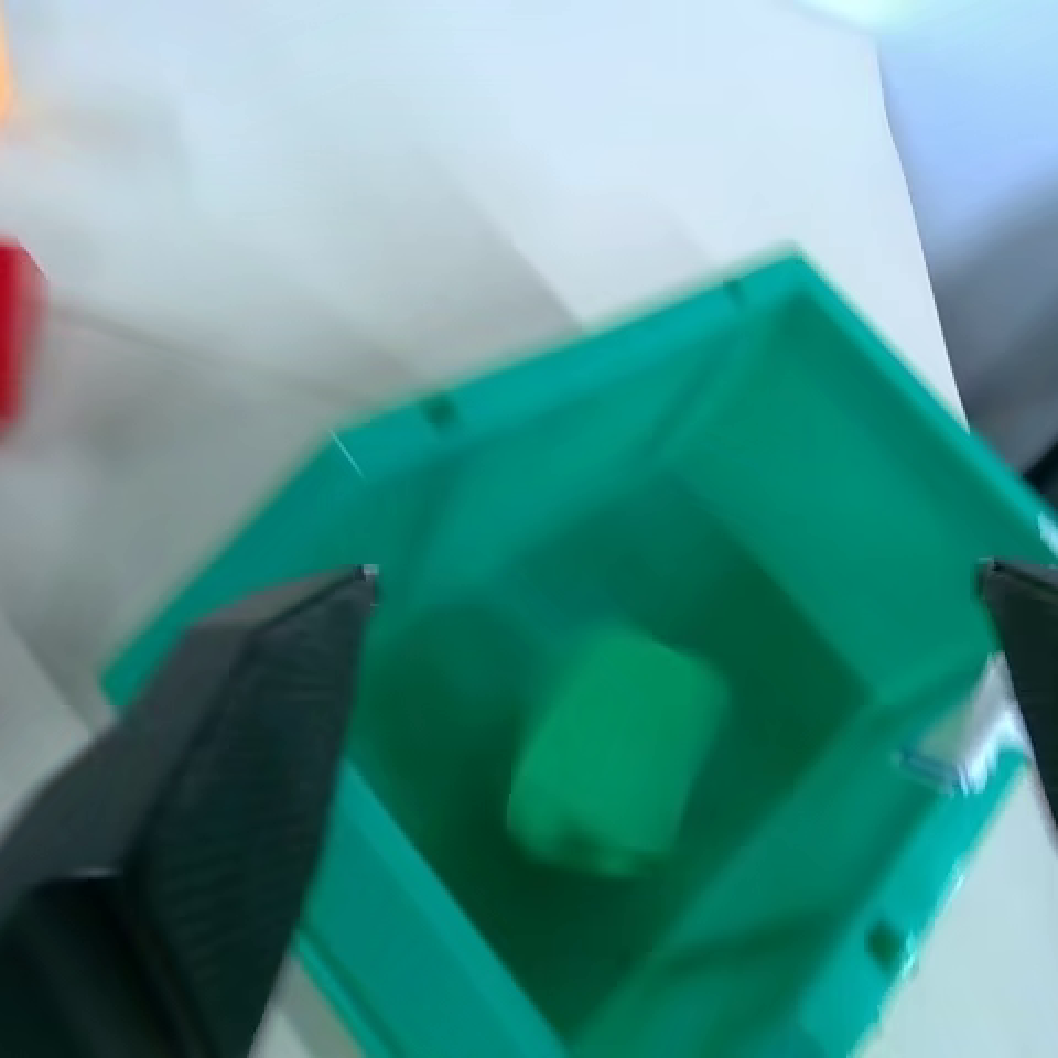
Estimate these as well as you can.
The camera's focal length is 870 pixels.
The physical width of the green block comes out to 4.2 centimetres.
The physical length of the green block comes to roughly 6.0 centimetres.
